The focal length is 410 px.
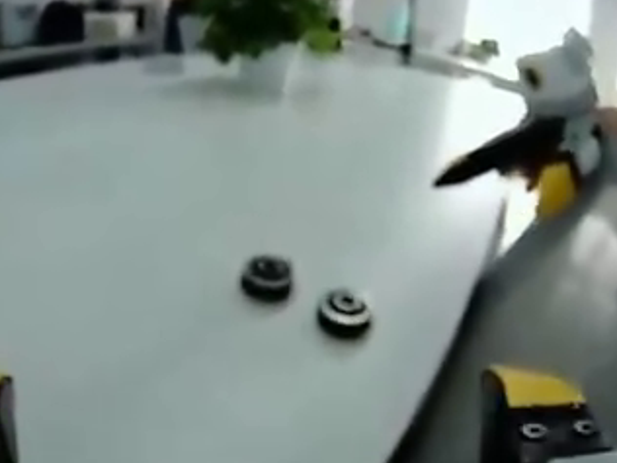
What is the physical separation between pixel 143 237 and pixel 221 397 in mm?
193

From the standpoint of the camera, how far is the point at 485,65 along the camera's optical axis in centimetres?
392.0

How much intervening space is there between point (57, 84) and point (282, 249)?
0.833 m

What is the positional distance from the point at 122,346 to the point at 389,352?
0.190 m

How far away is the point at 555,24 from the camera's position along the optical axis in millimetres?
4010

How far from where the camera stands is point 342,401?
254mm

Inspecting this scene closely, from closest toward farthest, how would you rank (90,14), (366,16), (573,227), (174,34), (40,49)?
(573,227) < (174,34) < (40,49) < (90,14) < (366,16)

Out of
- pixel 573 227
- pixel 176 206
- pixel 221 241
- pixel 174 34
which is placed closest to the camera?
pixel 573 227

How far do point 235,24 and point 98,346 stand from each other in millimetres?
807

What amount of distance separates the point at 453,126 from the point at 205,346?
867 mm

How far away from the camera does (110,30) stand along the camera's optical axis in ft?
7.229

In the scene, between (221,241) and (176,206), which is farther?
(176,206)

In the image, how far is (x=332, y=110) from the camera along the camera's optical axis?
0.891 meters

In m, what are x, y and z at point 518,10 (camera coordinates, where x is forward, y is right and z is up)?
(4.194, 2.756, 2.598)

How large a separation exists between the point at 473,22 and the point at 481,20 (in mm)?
111

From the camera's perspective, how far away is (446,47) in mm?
4767

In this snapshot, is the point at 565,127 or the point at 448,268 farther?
the point at 448,268

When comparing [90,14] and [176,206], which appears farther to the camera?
[90,14]

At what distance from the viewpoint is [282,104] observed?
87.8 cm

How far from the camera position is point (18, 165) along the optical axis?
1.475 feet

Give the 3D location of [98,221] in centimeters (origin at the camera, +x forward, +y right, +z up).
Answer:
(37.7, -20.8, 0.6)

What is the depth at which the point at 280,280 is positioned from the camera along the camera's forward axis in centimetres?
32.2

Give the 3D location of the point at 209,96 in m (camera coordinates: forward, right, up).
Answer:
(0.872, -0.216, 0.300)
